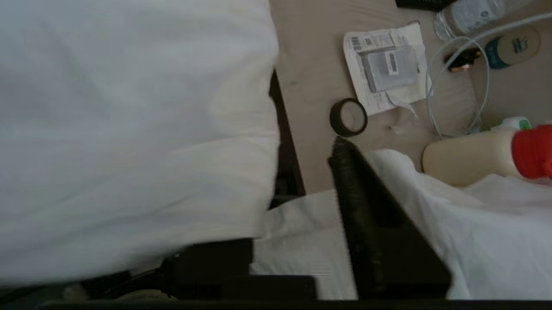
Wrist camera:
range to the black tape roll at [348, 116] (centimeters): 40.1
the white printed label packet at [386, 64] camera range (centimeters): 43.7
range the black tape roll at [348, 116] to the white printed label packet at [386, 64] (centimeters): 11.8
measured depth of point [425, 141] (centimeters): 48.1
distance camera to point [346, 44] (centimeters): 41.2
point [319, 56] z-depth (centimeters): 40.7
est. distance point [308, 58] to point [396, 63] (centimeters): 15.2
